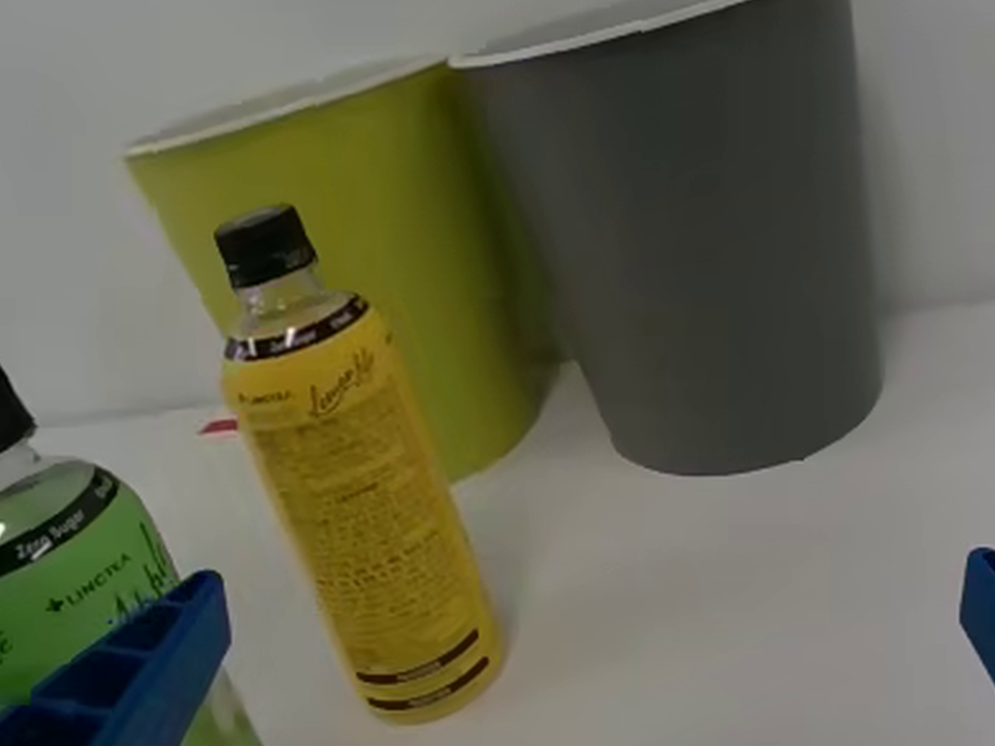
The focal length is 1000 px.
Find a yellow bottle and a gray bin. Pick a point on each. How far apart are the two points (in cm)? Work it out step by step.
Yellow bottle: at (327, 408), depth: about 34.7 cm
Gray bin: at (701, 210), depth: about 44.4 cm
Gap across the image: about 16.0 cm
Depth gap = 44.4 - 34.7 = 9.7 cm
Straight-line distance = sqrt(gap across the image^2 + depth gap^2) = sqrt(16.0^2 + 9.7^2) = 18.7 cm
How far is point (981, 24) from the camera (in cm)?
55.7
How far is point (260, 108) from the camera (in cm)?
65.4
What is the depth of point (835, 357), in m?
0.49
